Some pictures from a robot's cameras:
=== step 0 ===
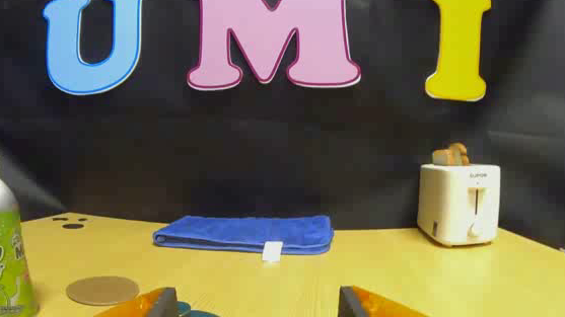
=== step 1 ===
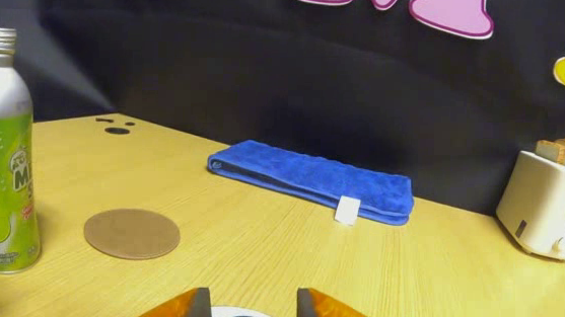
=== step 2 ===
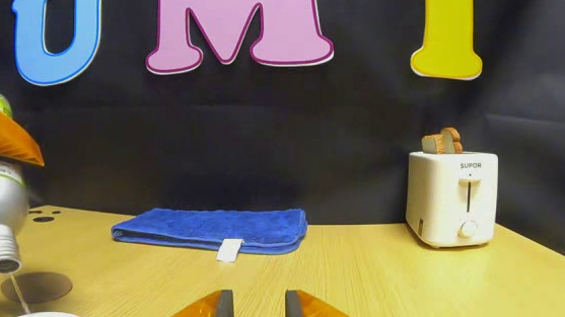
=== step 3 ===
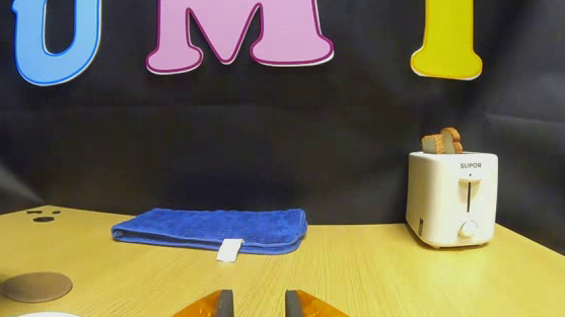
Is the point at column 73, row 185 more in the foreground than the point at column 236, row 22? no
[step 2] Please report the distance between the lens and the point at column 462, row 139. 60.7 centimeters
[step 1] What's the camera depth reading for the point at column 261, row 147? 71.9 centimeters
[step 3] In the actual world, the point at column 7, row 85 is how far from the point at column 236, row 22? 74.7 centimeters
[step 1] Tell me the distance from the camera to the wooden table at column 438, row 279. 32.7 centimeters
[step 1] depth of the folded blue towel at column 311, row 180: 56.4 centimeters
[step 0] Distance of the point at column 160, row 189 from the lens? 80.5 centimeters
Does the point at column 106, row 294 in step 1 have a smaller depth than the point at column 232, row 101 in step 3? yes
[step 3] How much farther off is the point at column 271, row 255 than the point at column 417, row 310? 22.0 centimeters
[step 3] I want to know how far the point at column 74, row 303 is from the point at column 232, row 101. 51.7 centimeters
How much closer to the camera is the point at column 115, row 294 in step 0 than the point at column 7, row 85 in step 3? 35.5 centimeters
